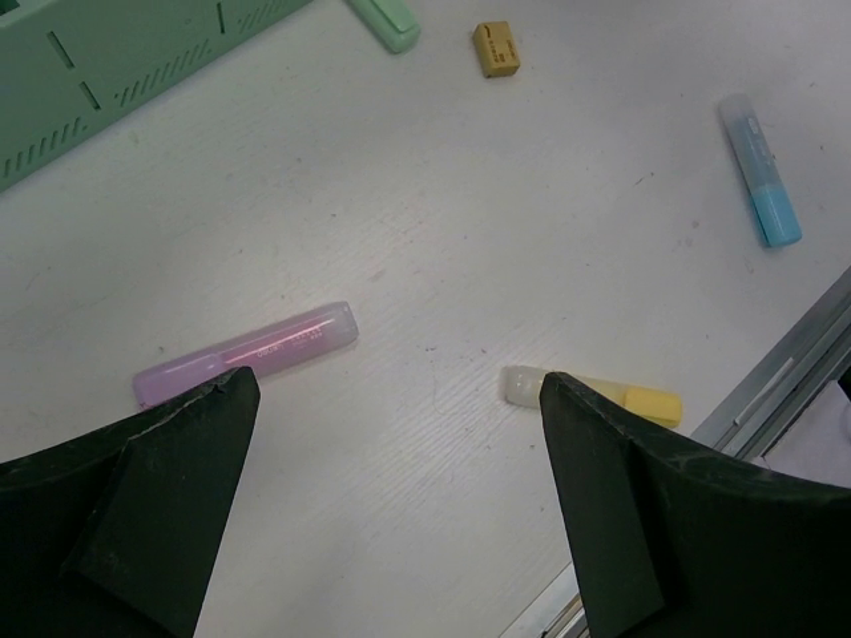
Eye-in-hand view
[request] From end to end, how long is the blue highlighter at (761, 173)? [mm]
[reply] I'd put the blue highlighter at (761, 173) at 123 mm.
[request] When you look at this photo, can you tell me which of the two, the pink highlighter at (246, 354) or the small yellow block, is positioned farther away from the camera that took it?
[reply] It would be the small yellow block.
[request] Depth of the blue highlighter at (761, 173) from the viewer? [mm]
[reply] 377 mm or so.
